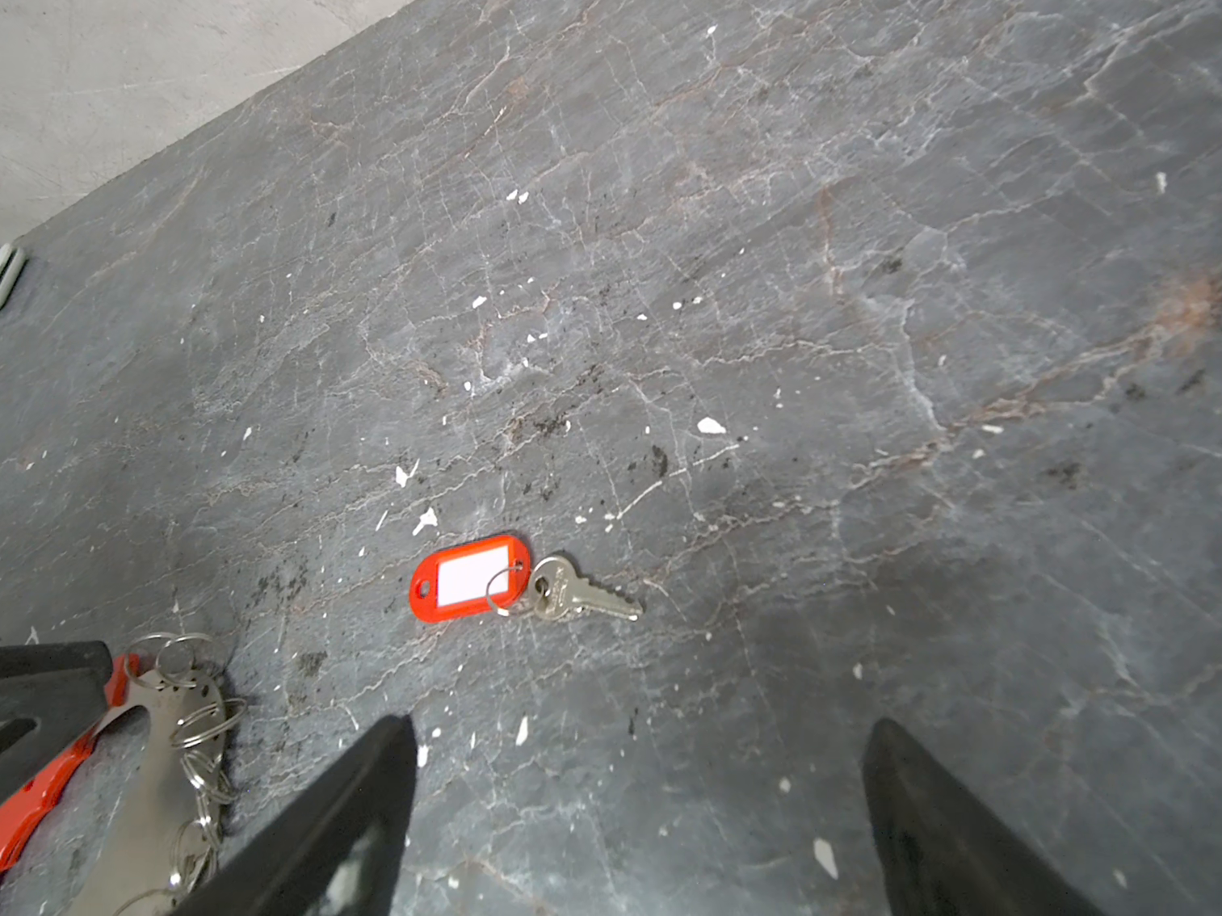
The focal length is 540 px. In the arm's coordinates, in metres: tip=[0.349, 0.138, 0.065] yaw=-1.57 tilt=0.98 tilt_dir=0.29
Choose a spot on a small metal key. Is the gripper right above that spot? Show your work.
Small metal key: at (567, 594)
Going straight down, the gripper lands at: (715, 732)
Error right in the picture ≈ -0.044 m
Error up in the picture ≈ 0.035 m
Picture right, in the arm's axes = (cos(yaw), sin(yaw)) = (cos(-1.57), sin(-1.57)) = (0.001, -1.000)
Picture up, in the arm's axes = (-sin(yaw), cos(yaw)) = (1.000, 0.001)
Move = error right · picture right + error up · picture up = -0.044 · (0.001, -1.000) + 0.035 · (1.000, 0.001) = (0.035, 0.044) m
New position = tip + move = (0.349, 0.138) + (0.035, 0.044) = (0.384, 0.182) m
Distance to move = √(0.035² + 0.044²) = 0.056 m
Lined up (within 0.02 m)? 0.056 ≥ 0.02, so no
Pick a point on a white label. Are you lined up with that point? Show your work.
White label: at (464, 574)
Going straight down, the gripper lands at: (715, 732)
Error right in the picture ≈ -0.084 m
Error up in the picture ≈ 0.045 m
Picture right, in the arm's axes = (cos(yaw), sin(yaw)) = (cos(-1.57), sin(-1.57)) = (0.001, -1.000)
Picture up, in the arm's axes = (-sin(yaw), cos(yaw)) = (1.000, 0.001)
Move = error right · picture right + error up · picture up = -0.084 · (0.001, -1.000) + 0.045 · (1.000, 0.001) = (0.045, 0.084) m
New position = tip + move = (0.349, 0.138) + (0.045, 0.084) = (0.394, 0.222) m
Distance to move = √(0.045² + 0.084²) = 0.095 m
Lined up (within 0.02 m)? 0.095 ≥ 0.02, so no
